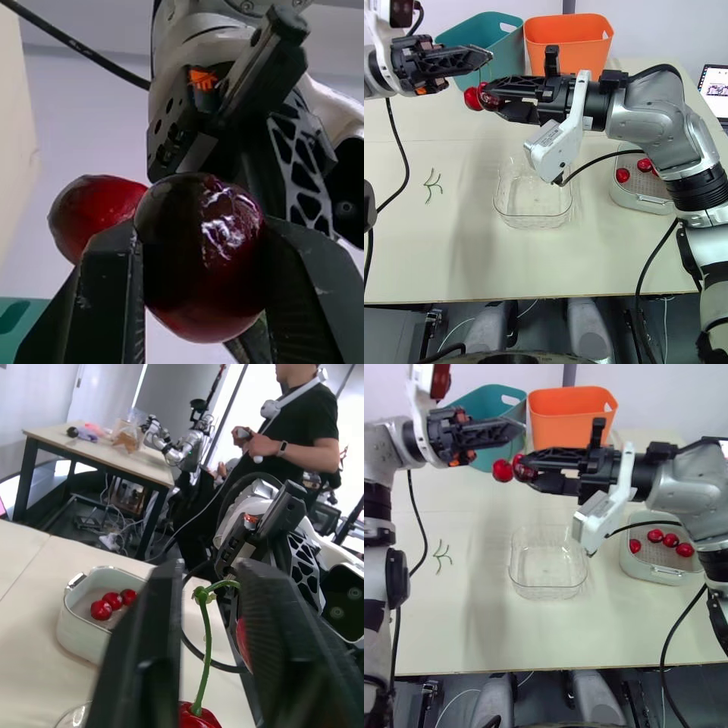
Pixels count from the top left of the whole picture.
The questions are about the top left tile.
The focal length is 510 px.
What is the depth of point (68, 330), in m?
0.064
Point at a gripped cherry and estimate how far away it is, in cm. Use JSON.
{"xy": [197, 252], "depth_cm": 8.7}
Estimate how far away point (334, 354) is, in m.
0.060
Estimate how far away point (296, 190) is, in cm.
12.2
